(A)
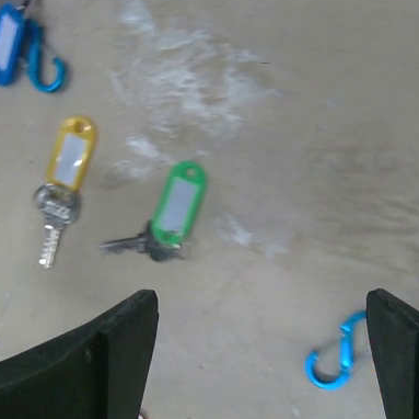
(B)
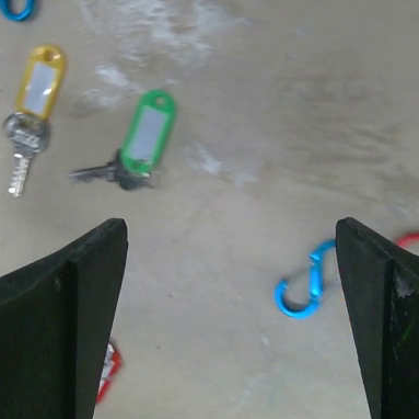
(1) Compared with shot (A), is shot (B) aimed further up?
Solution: no
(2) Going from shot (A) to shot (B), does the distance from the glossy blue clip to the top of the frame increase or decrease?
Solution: decrease
